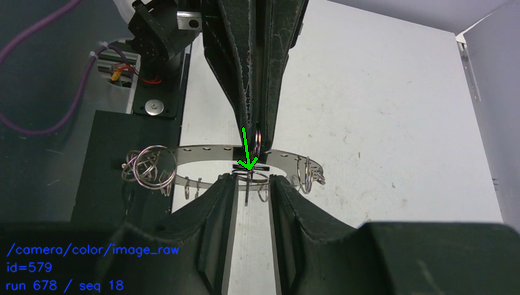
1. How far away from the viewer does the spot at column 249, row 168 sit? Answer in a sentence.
Along the camera's viewing axis, the spot at column 249, row 168 is 140 millimetres out.
